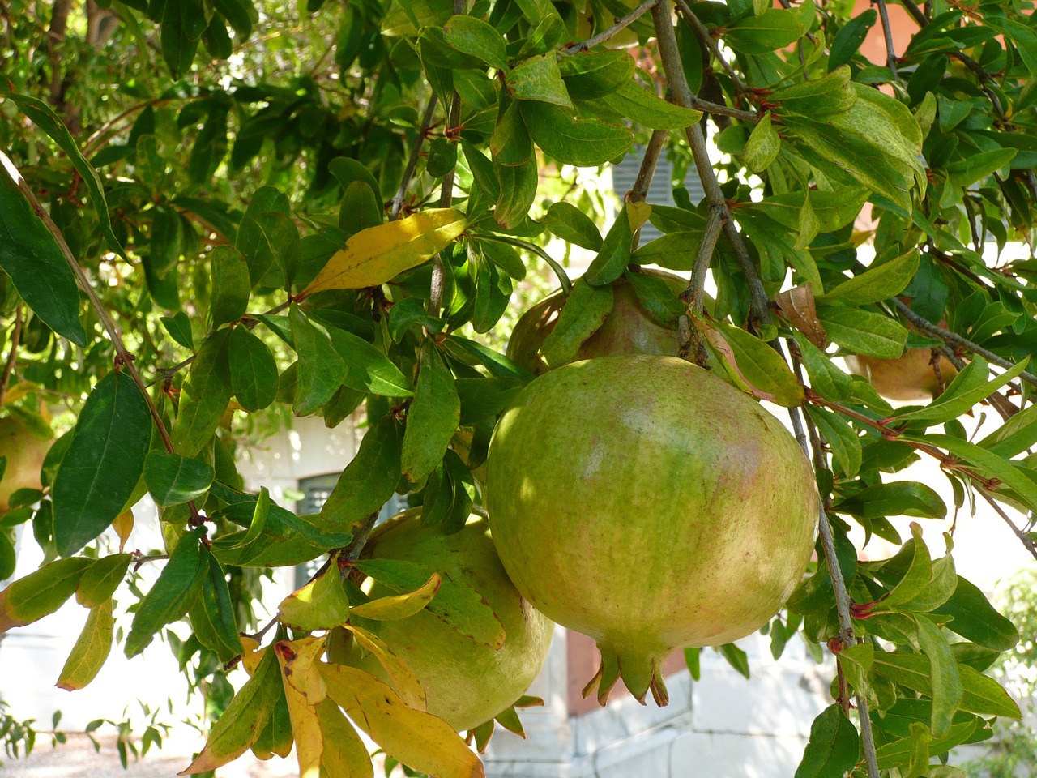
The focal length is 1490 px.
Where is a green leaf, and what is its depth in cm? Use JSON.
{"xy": [100, 462], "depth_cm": 39.9}
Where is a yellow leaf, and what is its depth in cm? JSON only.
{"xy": [389, 250], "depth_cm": 45.0}
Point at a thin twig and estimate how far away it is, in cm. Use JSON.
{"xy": [413, 159], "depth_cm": 57.0}
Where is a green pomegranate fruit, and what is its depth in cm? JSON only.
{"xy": [647, 508], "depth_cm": 40.8}
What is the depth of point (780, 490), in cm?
42.3
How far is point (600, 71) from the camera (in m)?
0.41
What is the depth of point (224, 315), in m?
0.44
